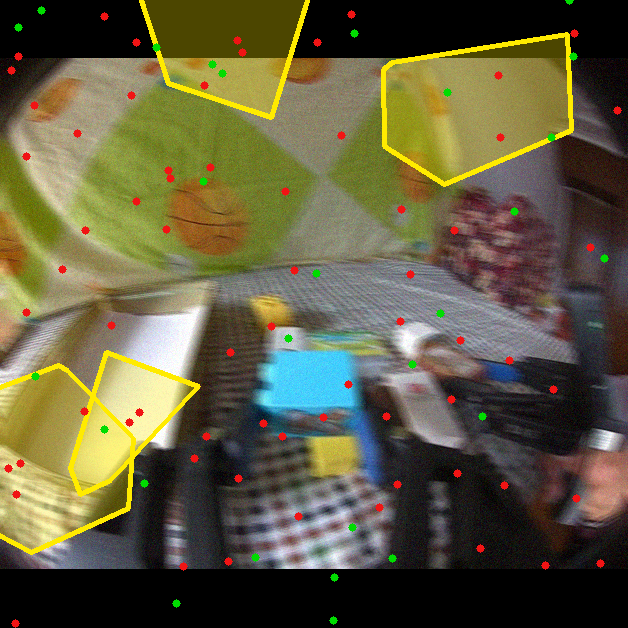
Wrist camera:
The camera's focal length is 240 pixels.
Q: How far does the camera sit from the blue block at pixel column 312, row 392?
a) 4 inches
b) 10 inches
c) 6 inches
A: a
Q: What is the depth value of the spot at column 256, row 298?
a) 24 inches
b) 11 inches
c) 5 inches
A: b
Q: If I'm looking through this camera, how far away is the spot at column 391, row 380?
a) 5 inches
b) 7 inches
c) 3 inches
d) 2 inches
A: b
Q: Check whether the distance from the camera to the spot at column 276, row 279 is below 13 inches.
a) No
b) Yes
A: a
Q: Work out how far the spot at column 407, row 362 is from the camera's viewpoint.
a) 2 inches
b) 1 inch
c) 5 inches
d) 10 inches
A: d
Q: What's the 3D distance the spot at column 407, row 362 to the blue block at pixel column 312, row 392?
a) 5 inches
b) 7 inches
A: b
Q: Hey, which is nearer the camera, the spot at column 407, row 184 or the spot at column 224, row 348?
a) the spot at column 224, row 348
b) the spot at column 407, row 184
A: a
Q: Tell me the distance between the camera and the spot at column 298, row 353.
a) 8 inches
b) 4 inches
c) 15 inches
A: b
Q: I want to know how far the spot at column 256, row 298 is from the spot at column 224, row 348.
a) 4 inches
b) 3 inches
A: b
